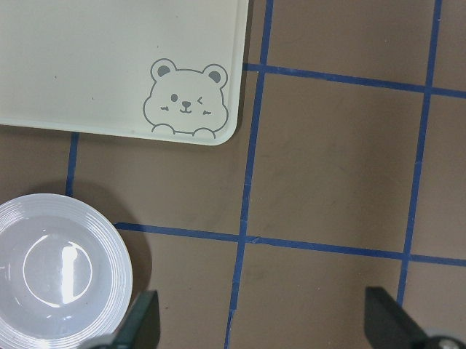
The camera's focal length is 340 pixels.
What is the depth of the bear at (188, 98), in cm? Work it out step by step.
Actual size: about 10.2 cm
Endpoints: (150, 94), (224, 102)
Size in pixels = sqrt((224 - 150)^2 + (102 - 94)^2) = 74 px
Depth = focal length * actual size / size in pixels = 340 * 10.2 / 74 = 46.9 cm
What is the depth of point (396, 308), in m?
0.125
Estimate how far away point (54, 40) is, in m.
0.456
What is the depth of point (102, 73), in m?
0.460
